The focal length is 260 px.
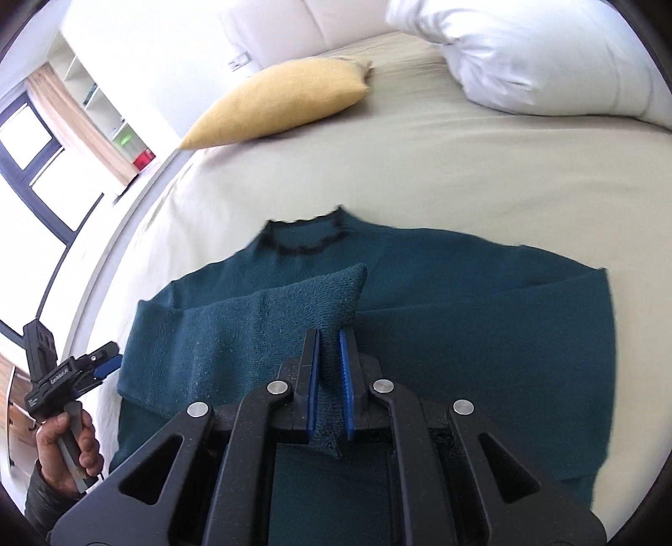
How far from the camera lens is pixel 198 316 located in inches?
8.48

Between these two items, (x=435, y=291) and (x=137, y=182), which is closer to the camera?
(x=435, y=291)

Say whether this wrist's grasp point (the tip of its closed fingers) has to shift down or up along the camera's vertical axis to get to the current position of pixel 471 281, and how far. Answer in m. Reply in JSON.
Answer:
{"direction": "up", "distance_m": 0.028}

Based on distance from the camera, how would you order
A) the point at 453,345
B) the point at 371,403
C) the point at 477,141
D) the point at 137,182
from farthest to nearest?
the point at 137,182 > the point at 477,141 > the point at 453,345 > the point at 371,403

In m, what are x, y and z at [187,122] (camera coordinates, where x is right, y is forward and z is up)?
(-1.032, 1.466, 1.077)

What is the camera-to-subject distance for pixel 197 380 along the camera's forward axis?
17.1 cm

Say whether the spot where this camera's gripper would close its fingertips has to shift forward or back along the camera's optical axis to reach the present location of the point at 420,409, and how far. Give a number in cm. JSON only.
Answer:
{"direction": "back", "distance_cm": 6.6}

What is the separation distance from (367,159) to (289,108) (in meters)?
0.213

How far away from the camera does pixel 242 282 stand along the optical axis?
0.851ft

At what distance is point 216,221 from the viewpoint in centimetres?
35.9

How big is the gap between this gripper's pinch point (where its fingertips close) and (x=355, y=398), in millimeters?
58

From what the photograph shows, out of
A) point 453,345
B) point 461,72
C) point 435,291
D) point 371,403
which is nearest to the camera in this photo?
point 371,403

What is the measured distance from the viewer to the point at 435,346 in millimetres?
152

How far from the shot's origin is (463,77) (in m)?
0.293

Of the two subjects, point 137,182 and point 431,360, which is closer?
point 431,360

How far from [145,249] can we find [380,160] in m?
0.487

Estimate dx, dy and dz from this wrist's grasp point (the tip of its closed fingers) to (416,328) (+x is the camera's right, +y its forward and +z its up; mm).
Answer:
(58, 36, -3)

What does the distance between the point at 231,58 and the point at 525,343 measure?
206.9cm

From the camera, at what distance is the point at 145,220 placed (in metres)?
0.577

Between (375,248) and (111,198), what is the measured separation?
2491mm

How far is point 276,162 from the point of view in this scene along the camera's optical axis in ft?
1.282

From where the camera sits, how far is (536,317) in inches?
5.07

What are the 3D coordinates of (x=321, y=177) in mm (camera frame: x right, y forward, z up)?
(-9, 311, 114)

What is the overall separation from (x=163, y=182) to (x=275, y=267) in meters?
1.561

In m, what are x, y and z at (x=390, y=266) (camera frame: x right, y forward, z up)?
(0.048, 0.202, 0.002)

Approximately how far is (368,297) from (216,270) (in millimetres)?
190

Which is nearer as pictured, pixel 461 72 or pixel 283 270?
pixel 283 270
